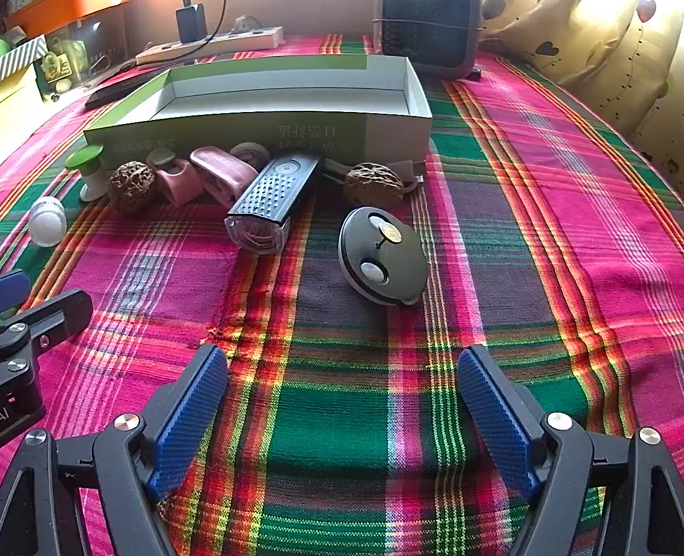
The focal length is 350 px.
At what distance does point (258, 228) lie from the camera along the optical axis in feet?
0.484

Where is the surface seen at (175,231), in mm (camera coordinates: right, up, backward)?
(-88, 24, -172)

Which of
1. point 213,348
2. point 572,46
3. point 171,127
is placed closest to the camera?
point 213,348

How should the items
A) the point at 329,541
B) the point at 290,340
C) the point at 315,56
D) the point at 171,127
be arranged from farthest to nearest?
the point at 315,56 → the point at 171,127 → the point at 290,340 → the point at 329,541

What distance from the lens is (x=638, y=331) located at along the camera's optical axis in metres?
0.123

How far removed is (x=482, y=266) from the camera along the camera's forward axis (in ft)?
0.513

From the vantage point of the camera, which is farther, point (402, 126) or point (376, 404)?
point (402, 126)

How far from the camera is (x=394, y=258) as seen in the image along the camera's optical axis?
0.444 ft

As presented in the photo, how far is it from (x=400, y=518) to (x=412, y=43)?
400 mm

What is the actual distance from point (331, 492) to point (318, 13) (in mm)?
706

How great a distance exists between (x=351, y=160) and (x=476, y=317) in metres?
0.121

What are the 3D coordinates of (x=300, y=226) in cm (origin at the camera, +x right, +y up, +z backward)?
(-2.1, 2.6, -17.4)

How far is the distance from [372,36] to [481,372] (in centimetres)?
62.7

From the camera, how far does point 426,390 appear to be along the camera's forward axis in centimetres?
11.7

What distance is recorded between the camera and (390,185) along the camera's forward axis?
16.3cm

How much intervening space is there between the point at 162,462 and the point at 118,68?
2.516 feet

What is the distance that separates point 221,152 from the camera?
0.592 ft

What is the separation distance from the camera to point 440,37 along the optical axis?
0.979 feet

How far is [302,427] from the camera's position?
108 millimetres

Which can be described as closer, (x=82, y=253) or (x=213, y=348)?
(x=213, y=348)

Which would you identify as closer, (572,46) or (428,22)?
(428,22)

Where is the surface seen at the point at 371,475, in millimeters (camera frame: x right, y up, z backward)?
(9, -61, -96)

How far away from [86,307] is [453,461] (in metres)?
0.160
